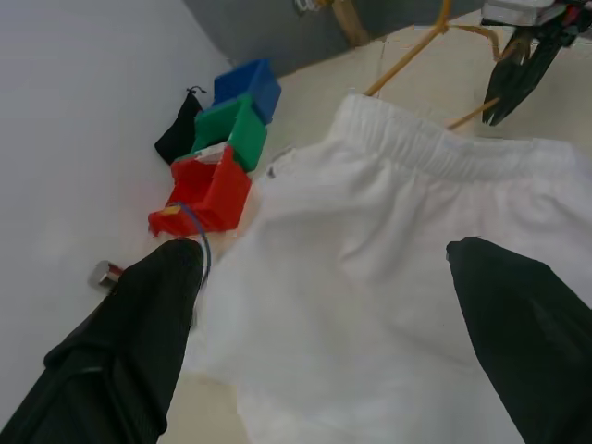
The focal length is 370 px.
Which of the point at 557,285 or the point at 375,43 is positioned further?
the point at 375,43

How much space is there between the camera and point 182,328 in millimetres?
84

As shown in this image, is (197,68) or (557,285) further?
(197,68)

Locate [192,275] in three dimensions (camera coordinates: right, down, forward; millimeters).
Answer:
(-26, 14, 94)

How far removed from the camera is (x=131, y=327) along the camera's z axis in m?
0.063

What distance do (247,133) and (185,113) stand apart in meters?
0.200

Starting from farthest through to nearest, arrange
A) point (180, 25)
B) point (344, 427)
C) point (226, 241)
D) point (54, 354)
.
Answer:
point (180, 25) > point (226, 241) > point (344, 427) > point (54, 354)

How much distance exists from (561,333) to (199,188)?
678mm

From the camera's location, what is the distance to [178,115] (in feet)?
2.515

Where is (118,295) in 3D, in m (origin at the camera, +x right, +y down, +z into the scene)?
(-0.034, 0.014, 0.070)

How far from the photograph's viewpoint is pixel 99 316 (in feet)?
0.213

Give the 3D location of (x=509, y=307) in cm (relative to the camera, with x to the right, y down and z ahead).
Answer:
(4.3, 1.7, 7.2)

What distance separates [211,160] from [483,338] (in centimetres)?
59.6

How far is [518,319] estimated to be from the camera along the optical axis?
7.0 centimetres

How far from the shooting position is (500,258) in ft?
0.267

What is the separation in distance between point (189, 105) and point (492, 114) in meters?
0.630

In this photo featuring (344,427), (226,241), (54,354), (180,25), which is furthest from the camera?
(180,25)

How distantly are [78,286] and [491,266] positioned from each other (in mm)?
639

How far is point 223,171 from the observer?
0.586 meters

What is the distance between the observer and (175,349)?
0.255ft

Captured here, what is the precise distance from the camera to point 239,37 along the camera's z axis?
87.0cm

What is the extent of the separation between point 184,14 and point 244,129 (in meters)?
0.390

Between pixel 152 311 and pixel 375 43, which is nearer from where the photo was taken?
pixel 152 311
